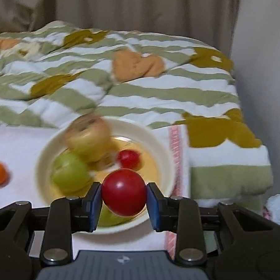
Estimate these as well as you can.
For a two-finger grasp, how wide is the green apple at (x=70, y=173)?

It's about 4.8 centimeters across.

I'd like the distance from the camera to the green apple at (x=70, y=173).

Approximately 28.8 centimeters.

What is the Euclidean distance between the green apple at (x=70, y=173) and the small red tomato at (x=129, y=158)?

I get 9.2 centimeters.

